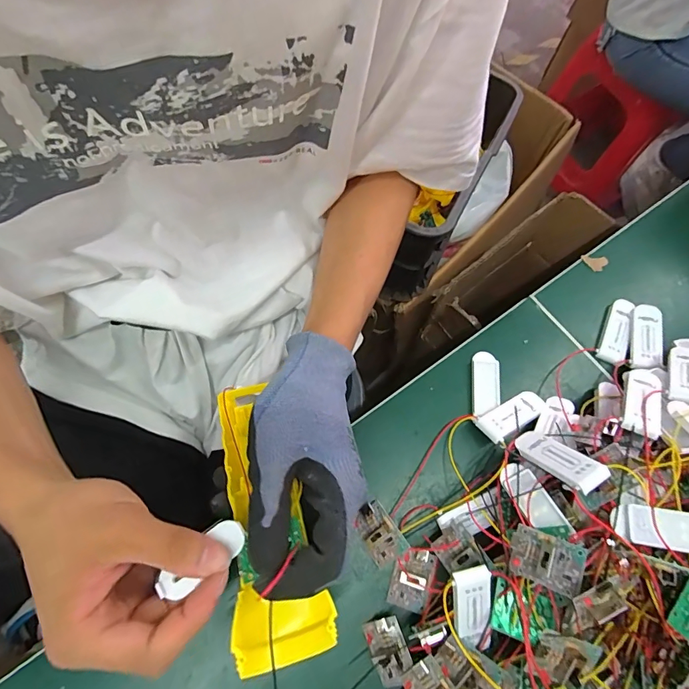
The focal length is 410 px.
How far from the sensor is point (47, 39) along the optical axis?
0.559 ft

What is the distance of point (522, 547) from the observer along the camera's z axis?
0.233 meters

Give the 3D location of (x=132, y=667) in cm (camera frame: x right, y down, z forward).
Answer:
(-9.7, 14.7, 18.9)

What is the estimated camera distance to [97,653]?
191 mm

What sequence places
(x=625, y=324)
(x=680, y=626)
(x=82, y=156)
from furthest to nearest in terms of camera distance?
1. (x=625, y=324)
2. (x=82, y=156)
3. (x=680, y=626)

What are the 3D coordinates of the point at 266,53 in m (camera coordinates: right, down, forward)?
(-0.038, -0.143, 0.202)

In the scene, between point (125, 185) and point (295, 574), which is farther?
point (125, 185)

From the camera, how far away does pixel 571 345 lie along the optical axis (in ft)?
1.109

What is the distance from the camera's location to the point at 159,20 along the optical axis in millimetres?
175

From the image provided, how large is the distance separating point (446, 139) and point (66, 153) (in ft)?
0.812

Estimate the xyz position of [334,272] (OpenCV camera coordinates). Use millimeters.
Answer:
(-8, -55, 314)

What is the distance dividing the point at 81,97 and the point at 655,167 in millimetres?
1223

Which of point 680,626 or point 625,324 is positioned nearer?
point 680,626

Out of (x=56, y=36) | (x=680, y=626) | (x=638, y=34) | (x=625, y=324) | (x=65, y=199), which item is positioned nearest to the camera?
(x=56, y=36)

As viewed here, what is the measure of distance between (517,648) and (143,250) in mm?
371

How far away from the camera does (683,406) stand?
0.262 m

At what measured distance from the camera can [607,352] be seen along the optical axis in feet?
1.090

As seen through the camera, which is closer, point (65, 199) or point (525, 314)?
point (65, 199)

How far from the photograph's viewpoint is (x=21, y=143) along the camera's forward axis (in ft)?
0.706

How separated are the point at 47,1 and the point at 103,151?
0.094 metres

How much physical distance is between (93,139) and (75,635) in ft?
0.840

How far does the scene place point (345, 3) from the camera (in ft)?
0.633

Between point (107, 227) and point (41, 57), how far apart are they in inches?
5.39
